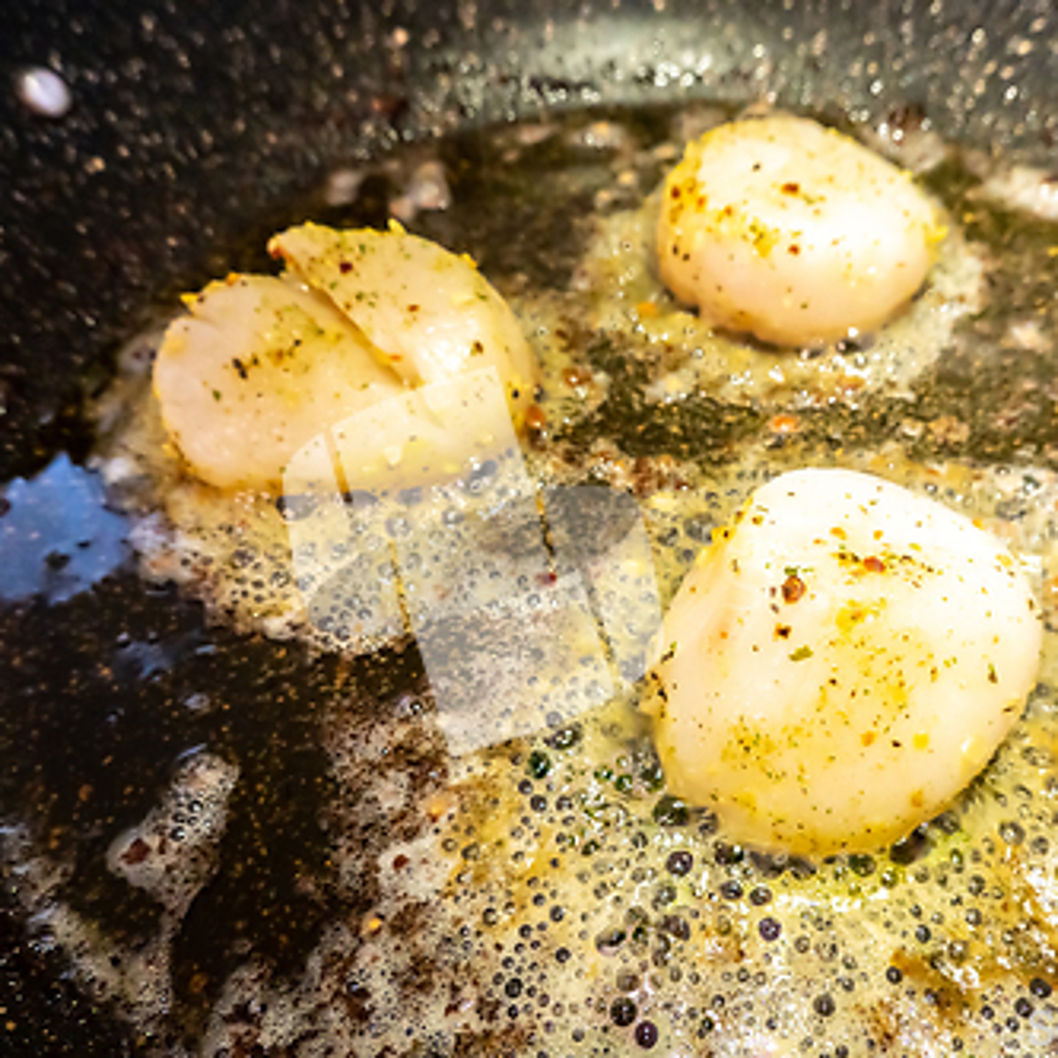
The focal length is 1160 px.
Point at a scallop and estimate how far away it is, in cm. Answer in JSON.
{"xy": [840, 665], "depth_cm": 13.1}
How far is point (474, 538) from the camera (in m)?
0.167
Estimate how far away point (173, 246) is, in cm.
19.0
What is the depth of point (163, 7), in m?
0.190
